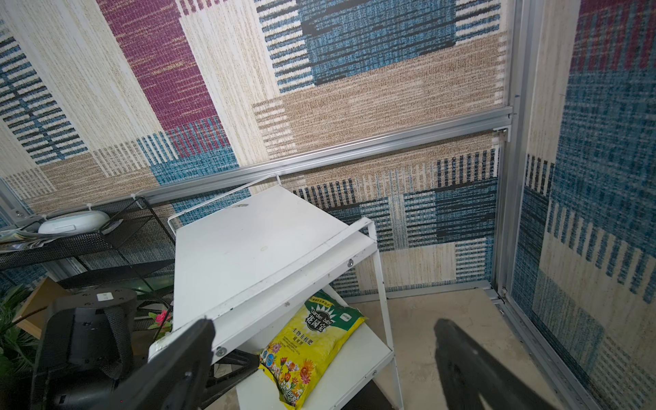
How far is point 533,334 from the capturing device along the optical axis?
0.478 meters

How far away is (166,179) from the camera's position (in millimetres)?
560

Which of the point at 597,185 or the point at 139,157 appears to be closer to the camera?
the point at 597,185

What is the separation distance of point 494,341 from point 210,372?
517mm

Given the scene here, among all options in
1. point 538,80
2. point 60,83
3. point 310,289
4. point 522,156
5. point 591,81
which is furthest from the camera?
point 60,83

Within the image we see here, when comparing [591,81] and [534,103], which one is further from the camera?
[534,103]

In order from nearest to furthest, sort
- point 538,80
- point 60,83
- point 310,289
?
point 310,289 < point 538,80 < point 60,83

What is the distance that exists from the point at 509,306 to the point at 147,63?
36.70 inches

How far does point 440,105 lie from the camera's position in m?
0.450

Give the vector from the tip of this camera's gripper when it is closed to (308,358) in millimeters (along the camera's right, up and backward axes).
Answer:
(-24, -157, -235)

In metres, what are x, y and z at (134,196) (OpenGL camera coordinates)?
(-0.448, 0.016, -0.541)

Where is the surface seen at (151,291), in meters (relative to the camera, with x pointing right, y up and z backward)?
(-0.397, -0.189, -0.529)

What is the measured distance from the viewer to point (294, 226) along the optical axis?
1.036 ft

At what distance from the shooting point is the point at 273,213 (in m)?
0.368

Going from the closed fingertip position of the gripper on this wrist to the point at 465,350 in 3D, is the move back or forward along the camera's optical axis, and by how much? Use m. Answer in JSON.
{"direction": "back", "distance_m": 0.019}

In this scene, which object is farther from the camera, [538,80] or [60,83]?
[60,83]

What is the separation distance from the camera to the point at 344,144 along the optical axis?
0.485 meters

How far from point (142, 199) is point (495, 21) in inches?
31.09

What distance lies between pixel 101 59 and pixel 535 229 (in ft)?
2.981

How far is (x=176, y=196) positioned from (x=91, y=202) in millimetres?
268

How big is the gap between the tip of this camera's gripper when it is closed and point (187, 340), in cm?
5.1

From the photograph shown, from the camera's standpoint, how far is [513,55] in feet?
1.279

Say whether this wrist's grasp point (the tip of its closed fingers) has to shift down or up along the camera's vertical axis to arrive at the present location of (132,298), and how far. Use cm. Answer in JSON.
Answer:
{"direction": "down", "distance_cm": 4.9}

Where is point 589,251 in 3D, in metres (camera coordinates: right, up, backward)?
(0.401, -0.067, -0.347)

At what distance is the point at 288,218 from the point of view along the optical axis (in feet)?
1.123

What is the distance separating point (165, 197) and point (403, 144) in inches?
22.03

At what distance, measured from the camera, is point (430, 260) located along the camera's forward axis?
602 mm
